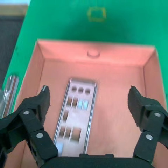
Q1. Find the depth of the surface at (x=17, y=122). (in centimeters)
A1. 11.0 centimeters

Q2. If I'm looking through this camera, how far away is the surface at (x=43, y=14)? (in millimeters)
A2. 407 millimeters

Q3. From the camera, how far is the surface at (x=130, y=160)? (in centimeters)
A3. 7.2 centimeters

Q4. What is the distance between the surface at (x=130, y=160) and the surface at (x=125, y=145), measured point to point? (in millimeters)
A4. 233 millimeters

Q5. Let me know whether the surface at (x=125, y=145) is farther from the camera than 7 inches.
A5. Yes

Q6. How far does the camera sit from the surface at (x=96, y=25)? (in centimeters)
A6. 39.0 centimeters

